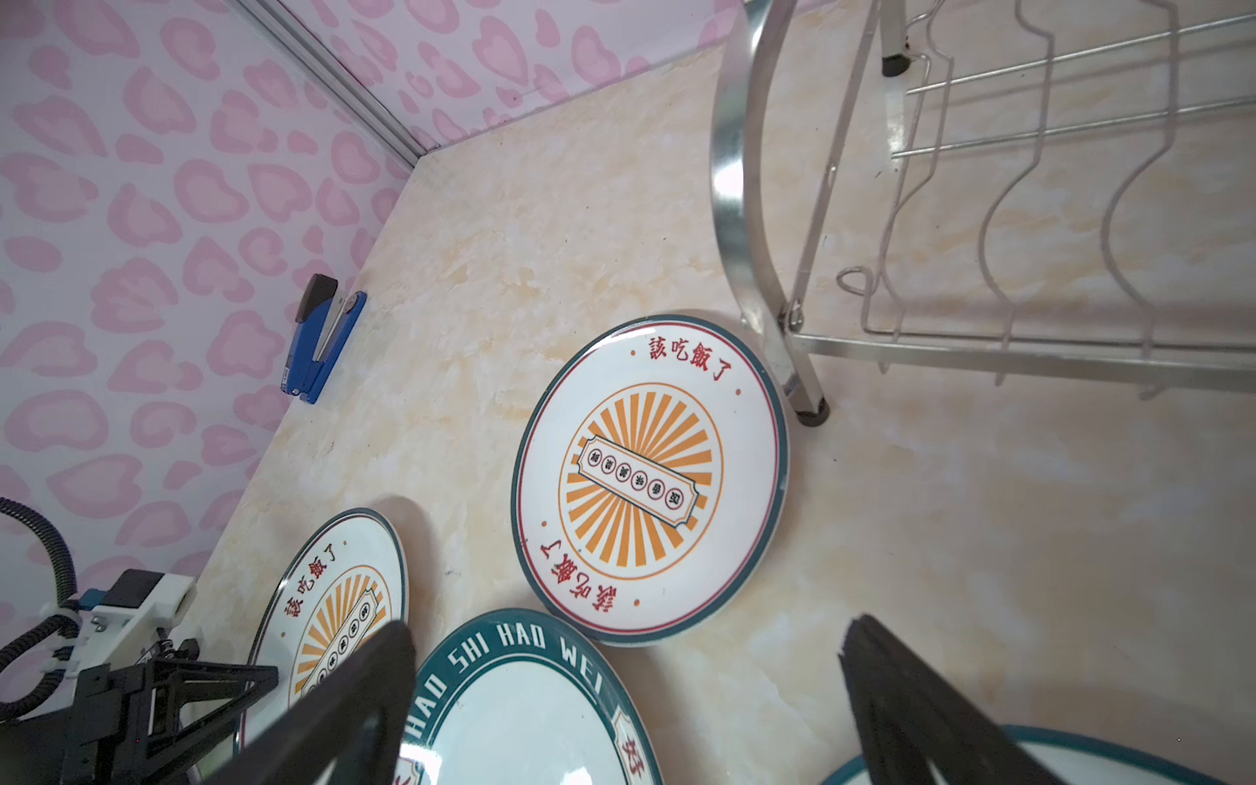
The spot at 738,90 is 14.8 centimetres above the table.
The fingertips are 13.7 centimetres off the table.
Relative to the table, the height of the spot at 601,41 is 2.2 centimetres.
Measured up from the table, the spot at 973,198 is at 0.0 centimetres.
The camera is 22.9 centimetres above the table.
